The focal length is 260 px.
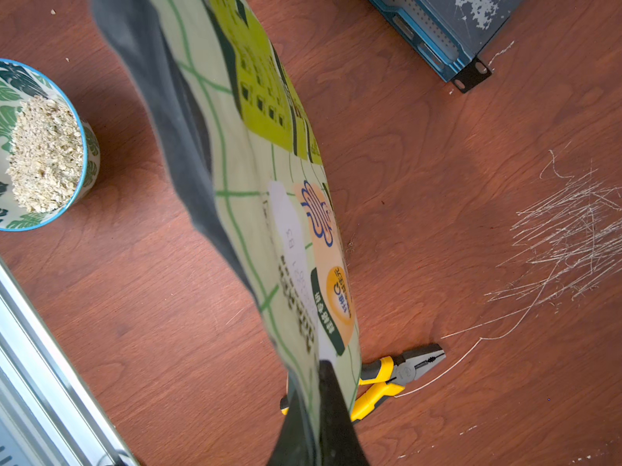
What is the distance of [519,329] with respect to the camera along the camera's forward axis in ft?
0.924

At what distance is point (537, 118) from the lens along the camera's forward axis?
0.853 feet

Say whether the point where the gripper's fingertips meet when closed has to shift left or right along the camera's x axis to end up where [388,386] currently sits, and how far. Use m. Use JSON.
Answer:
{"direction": "right", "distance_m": 0.077}

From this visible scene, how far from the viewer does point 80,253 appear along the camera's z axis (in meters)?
0.273

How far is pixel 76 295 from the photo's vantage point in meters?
0.278

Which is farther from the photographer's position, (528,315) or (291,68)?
(528,315)

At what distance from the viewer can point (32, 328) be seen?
0.922 ft

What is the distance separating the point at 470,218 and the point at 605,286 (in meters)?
0.169

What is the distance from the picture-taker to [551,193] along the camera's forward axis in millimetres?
267

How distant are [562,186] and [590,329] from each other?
15.3cm

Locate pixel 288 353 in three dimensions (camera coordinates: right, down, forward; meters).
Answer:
(-0.006, 0.029, 0.067)

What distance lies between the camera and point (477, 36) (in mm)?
211

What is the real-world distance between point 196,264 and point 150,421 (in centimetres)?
17.1

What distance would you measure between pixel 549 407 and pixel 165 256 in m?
0.451

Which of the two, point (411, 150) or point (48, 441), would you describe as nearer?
point (411, 150)

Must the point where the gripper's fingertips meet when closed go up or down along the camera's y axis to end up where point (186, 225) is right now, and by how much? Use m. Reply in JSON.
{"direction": "up", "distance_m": 0.057}

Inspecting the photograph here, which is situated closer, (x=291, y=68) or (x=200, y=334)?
(x=291, y=68)

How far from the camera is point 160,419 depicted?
0.292 m

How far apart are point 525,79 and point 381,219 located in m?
0.197

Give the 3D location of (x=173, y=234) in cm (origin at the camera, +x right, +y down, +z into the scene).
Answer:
(-14.0, 0.1, 27.2)

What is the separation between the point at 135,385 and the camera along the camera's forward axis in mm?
288

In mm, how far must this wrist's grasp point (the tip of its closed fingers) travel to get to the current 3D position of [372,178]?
207

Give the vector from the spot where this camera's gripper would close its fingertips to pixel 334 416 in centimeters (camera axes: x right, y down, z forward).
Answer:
(0.3, -0.5, -2.7)

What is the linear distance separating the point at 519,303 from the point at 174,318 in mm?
371

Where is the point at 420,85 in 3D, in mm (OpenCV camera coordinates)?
(110, -139, 257)
